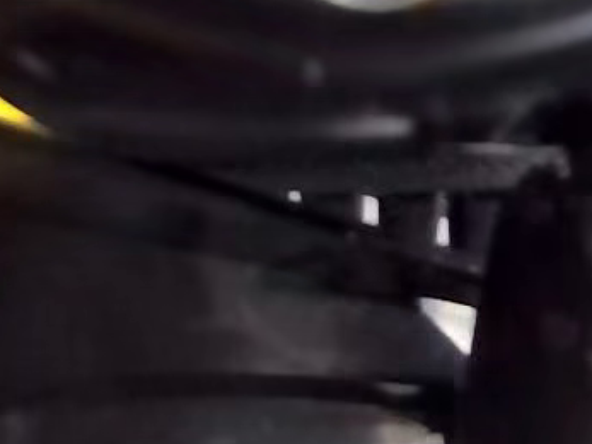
Quick one: depth of the point at [23, 414]?
(A) 8.3 centimeters (B) 15.2 centimeters (C) 27.9 centimeters (D) 51.3 centimeters
Answer: A
Of the point at [89, 93] and the point at [87, 251], which lies nearer to the camera?
(A) the point at [87, 251] (B) the point at [89, 93]
Answer: B
Estimate how far the point at [23, 414] lies from the point at [79, 185] in the physical scene.
(A) 7.5 centimeters (B) 0.9 centimeters (C) 1.9 centimeters (D) 3.7 centimeters
Answer: D
